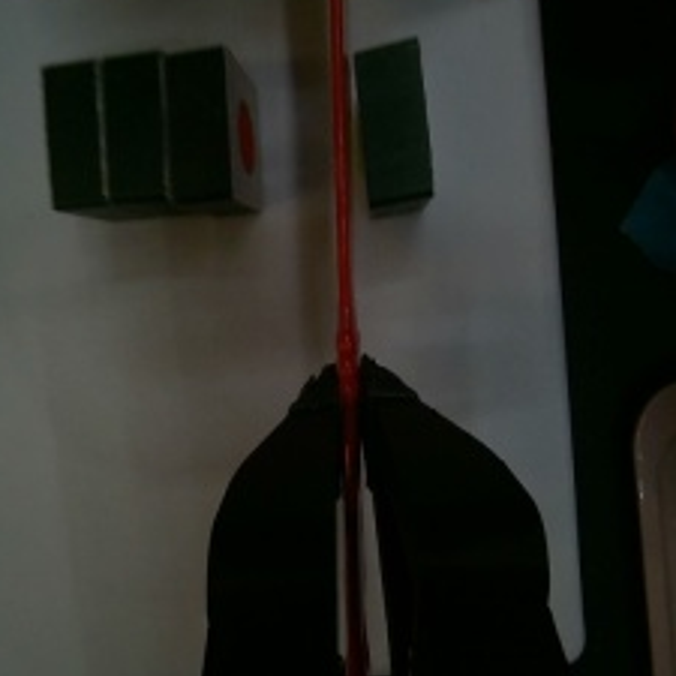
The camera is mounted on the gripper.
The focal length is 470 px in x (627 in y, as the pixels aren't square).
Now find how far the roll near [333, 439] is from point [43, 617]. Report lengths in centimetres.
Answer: I can't tell, because I don't see any roll.
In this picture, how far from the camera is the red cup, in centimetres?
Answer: I can't answer that: there isn't a red cup in the photo.
